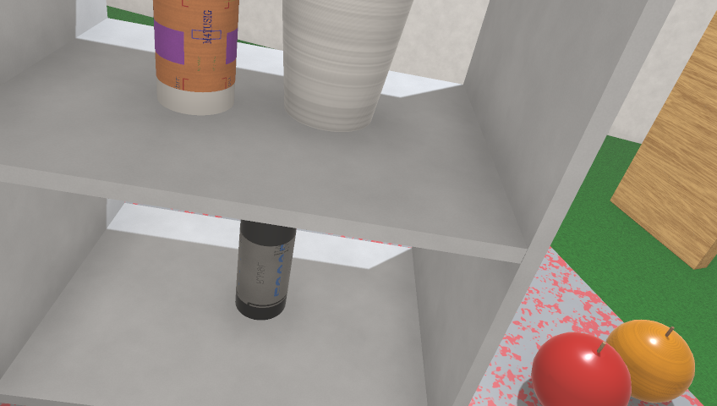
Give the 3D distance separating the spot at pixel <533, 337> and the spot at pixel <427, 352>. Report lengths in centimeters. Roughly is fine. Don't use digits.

Thirteen centimetres

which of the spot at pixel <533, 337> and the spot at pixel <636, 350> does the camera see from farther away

The spot at pixel <533, 337>

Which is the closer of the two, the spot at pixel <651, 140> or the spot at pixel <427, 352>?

The spot at pixel <427, 352>

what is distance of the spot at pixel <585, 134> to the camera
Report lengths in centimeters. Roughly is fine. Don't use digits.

Twenty-two centimetres

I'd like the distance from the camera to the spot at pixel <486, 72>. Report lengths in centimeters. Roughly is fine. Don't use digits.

Thirty-eight centimetres

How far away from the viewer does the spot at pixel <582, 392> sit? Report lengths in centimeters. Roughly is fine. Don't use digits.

Thirty-seven centimetres

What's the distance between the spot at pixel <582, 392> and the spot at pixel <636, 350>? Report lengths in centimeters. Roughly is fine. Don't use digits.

Eight centimetres

